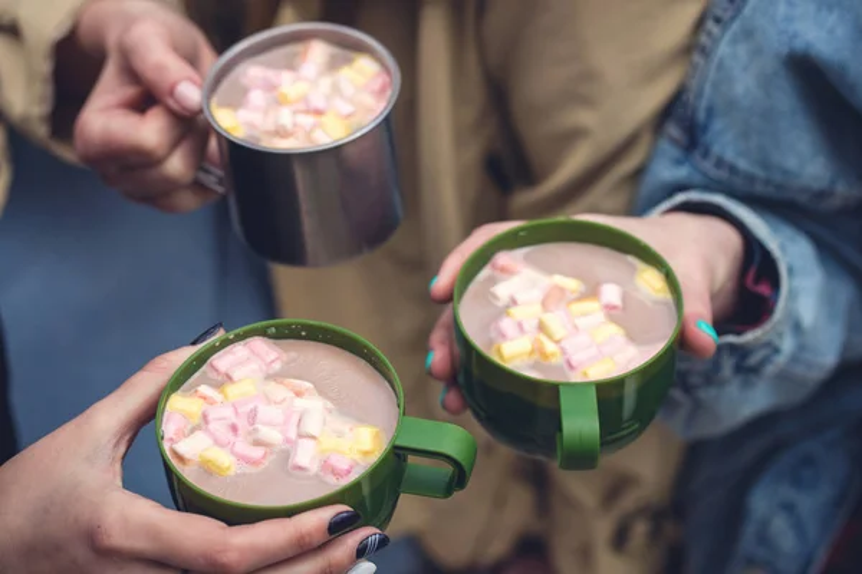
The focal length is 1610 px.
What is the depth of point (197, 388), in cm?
64.9
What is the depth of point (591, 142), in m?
0.844
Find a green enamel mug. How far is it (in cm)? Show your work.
Position in the image: (365, 485)
Opposite edges: (155, 416), (471, 462)
Size in the image = sqrt((471 - 155)**2 + (462 - 416)**2) = 319 px
Real size ~ 12.4 cm
Depth = focal length * real size / size in the image = 1610 * 12.4 / 319 = 62.6 cm
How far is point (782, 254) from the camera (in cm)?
80.1
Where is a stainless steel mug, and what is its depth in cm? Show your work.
Position in the image: (311, 178)
Opposite edges: (288, 26), (325, 264)
Size in the image = sqrt((325 - 288)**2 + (264 - 26)**2) = 241 px
Real size ~ 11.3 cm
Depth = focal length * real size / size in the image = 1610 * 11.3 / 241 = 75.5 cm
